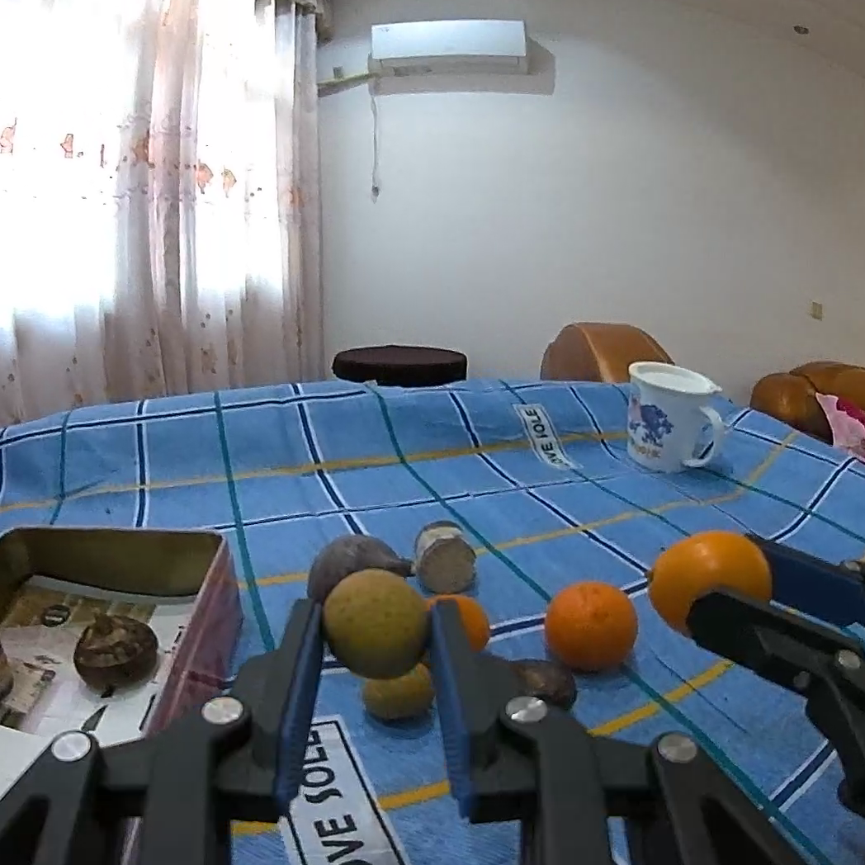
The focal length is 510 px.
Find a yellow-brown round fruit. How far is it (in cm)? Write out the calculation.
Pixel: (373, 614)
Opposite edges: (375, 569), (375, 678)
Apparent size = 678 - 569 = 109 px
Physical size ≈ 2.6 cm
Depth = focal length * physical size / apparent size = 510 * 2.6 / 109 = 12.2 cm
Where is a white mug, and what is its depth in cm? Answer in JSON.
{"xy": [671, 413], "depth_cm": 43.4}
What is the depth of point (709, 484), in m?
0.43
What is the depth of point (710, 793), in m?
0.05
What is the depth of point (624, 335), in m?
1.44
